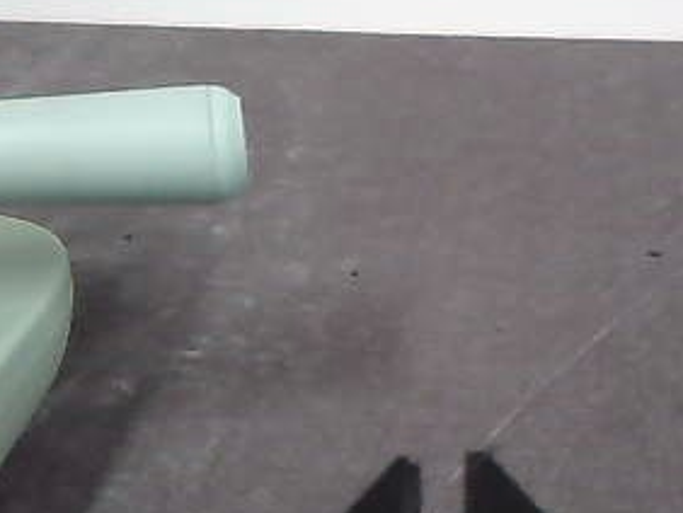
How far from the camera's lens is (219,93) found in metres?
0.294

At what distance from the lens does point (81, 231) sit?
0.484m

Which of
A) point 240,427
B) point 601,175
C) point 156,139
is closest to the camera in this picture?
point 156,139

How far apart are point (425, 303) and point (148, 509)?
0.140 meters

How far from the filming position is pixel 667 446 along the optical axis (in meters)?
0.342

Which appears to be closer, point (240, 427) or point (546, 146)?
point (240, 427)

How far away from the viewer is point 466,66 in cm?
65.7

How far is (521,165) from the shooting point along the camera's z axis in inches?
20.88

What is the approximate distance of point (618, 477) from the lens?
1.084 ft

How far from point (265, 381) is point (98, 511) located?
0.249ft

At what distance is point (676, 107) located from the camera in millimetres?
589

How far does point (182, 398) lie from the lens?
37.5 centimetres

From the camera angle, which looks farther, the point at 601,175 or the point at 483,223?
the point at 601,175

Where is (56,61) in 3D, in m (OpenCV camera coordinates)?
(-0.170, -0.118, 0.675)

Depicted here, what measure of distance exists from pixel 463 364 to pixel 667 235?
0.133 metres

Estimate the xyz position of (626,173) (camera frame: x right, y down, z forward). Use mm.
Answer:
(138, -41, 518)

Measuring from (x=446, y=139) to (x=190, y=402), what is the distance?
240mm

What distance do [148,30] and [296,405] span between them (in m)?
0.426

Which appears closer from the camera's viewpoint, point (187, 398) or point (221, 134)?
point (221, 134)

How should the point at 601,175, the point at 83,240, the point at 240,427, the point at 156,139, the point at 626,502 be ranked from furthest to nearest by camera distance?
the point at 601,175 → the point at 83,240 → the point at 240,427 → the point at 626,502 → the point at 156,139

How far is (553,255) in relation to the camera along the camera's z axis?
452 mm

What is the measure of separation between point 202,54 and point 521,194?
26.7 centimetres

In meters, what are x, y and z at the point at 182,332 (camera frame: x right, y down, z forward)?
(-0.058, 0.028, 0.410)
